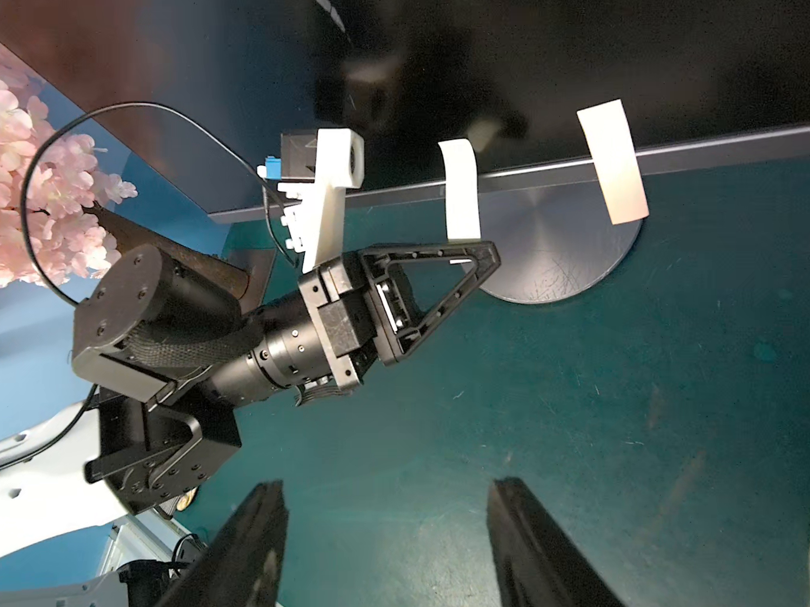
how much do we translate the arm in the plane perpendicular to the gripper's axis to target the pale pink sticky note at pixel (603,120)
I need it in millimeters.
Answer: 112 mm to the right, 68 mm up.
In the direction the gripper is pointing, how far off is the pale pink sticky note at pixel (603,120)? I need it in millimeters.
Answer: About 151 mm.
